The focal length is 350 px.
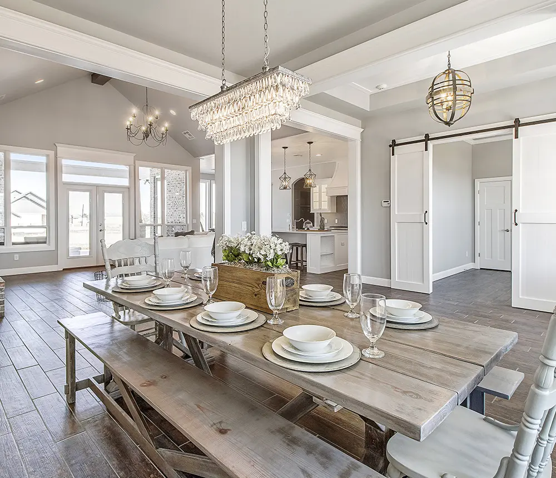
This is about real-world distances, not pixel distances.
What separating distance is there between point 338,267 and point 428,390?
6.80 m

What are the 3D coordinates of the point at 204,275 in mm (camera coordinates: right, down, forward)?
(-356, 177, 1710)

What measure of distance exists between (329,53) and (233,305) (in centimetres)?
308

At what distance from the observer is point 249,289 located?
1.75 meters

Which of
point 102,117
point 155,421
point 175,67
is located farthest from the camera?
point 102,117

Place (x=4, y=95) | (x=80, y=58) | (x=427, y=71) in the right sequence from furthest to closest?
(x=4, y=95) > (x=427, y=71) > (x=80, y=58)

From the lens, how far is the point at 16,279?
22.9ft

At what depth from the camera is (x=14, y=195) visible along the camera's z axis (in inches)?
303

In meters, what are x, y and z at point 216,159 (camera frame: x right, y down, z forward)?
(-0.76, -0.99, 4.36)

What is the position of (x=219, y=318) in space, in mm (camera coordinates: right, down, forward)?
(-246, 338, 1490)

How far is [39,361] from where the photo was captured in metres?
2.90

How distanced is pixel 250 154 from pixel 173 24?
1695 millimetres

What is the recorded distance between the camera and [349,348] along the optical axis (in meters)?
1.21

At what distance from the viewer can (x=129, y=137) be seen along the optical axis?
8477 mm

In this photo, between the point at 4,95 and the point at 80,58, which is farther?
the point at 4,95

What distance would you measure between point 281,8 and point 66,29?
1752 millimetres

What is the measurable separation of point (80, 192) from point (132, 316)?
7257mm

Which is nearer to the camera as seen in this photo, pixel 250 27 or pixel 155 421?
pixel 155 421

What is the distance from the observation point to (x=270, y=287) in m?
1.41

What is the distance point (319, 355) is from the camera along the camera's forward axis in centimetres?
113

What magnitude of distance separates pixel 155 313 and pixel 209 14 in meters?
2.58

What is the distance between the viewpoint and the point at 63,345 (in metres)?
3.25

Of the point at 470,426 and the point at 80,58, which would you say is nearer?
the point at 470,426
